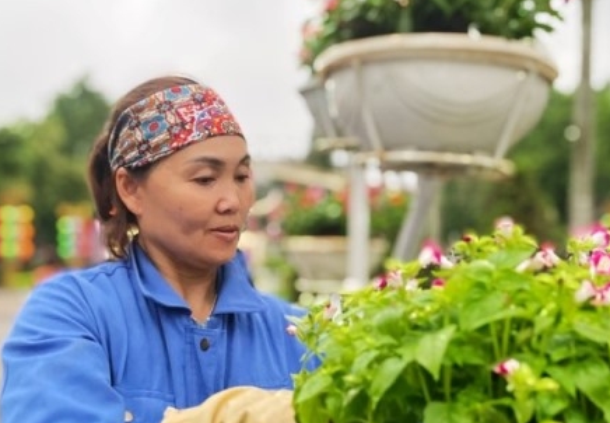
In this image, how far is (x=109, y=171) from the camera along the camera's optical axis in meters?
2.00

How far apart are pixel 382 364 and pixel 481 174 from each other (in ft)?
8.62

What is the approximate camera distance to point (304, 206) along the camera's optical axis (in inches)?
351

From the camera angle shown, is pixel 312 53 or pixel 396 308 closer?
pixel 396 308

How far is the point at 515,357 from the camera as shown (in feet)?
3.66

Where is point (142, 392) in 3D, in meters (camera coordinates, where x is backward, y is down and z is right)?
(-1.70, 0.28, -0.26)

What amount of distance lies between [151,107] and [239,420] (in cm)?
67

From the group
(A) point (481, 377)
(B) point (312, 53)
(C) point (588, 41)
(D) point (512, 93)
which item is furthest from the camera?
(C) point (588, 41)

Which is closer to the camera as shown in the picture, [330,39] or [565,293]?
[565,293]

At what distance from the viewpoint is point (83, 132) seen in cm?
7556

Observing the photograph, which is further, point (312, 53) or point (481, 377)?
point (312, 53)

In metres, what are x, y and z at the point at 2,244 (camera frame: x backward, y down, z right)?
(-39.65, 1.21, -10.96)

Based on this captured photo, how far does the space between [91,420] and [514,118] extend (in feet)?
7.15

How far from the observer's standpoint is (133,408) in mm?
1680

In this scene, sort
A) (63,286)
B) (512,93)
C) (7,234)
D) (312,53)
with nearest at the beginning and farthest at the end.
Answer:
(63,286)
(512,93)
(312,53)
(7,234)

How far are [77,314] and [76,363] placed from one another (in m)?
0.13

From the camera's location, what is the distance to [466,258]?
4.67 ft

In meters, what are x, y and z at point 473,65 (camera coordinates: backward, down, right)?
(-3.20, -0.43, 0.50)

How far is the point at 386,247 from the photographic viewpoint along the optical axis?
9.69 metres

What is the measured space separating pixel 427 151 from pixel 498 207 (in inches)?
551

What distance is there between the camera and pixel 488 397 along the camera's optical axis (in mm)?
1123

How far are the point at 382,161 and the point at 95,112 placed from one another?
246 feet

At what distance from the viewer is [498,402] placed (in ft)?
3.58
